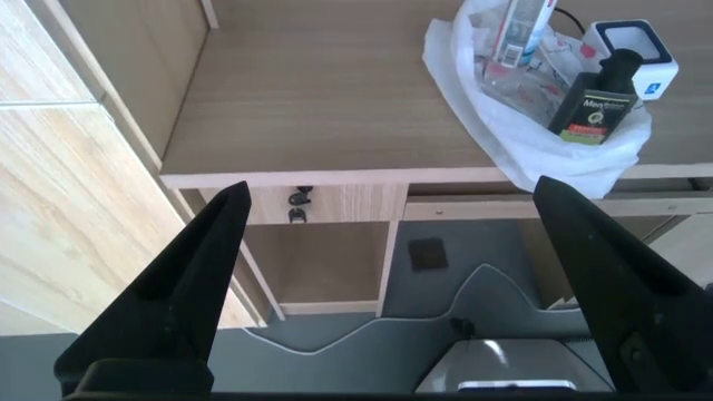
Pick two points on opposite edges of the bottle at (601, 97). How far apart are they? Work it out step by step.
Actual span ≈ 6.5 cm
Edge pixels: (576, 80), (625, 113)
Span in pixels = sqrt((625 - 576)^2 + (113 - 80)^2) = 59 px
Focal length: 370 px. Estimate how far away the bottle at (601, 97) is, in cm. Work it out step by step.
Distance from the camera = focal length * actual span / span in pixels = 370 * 6.5 / 59 = 40.8 cm
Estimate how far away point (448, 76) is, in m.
0.496
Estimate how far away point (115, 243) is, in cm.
54.5
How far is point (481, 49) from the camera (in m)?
0.569
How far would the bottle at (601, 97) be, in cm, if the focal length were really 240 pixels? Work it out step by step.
Distance from the camera = focal length * actual span / span in pixels = 240 * 6.5 / 59 = 26.4 cm
